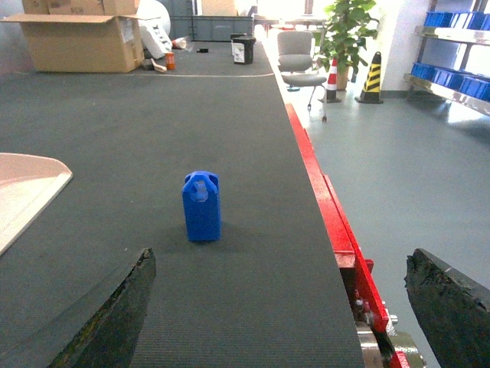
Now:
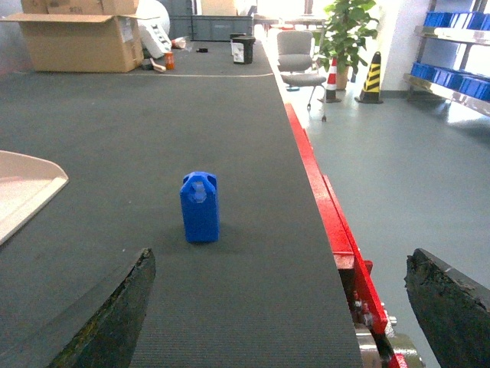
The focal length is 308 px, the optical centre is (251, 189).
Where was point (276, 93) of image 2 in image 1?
[276, 93]
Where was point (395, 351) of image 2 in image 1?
[396, 349]
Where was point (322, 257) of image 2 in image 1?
[324, 257]
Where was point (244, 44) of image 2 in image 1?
[245, 44]
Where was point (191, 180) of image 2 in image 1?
[192, 179]
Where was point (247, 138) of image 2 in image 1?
[248, 138]
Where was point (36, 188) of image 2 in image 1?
[40, 187]
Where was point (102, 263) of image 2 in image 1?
[105, 262]
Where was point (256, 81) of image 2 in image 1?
[257, 81]
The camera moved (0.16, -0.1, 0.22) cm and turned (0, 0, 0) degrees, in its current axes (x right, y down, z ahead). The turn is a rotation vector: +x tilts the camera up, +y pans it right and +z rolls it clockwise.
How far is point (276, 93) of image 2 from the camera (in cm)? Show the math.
In image 1: (276, 93)
Lens distortion: small
Corrected for the turn = (276, 93) rotated by (0, 0, 0) degrees = (276, 93)
Parallax in x = 276 - 276 = 0 px, too small to triangulate
Depth ≈ 116.3 cm
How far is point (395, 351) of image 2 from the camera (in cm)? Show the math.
In image 1: (396, 349)
Lens distortion: small
Corrected for the turn = (396, 349) rotated by (0, 0, 0) degrees = (396, 349)
Parallax in y = 349 - 351 = -2 px, too small to triangulate
Depth ≈ 32.0 cm
